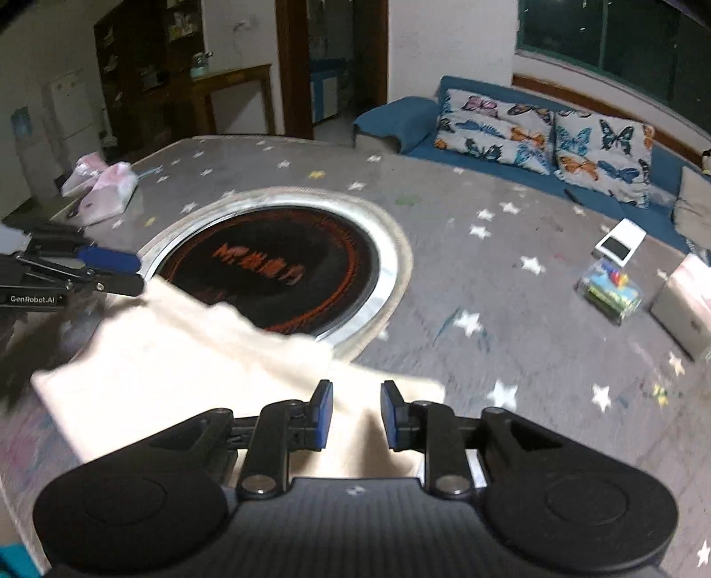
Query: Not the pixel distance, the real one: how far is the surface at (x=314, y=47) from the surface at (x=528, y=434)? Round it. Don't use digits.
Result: four hundred twenty-three centimetres
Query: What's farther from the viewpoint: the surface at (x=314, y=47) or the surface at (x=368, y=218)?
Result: the surface at (x=314, y=47)
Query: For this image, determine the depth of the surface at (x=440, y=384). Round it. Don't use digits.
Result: twenty-one centimetres
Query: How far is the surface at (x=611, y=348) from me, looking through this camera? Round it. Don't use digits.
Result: twenty-three centimetres
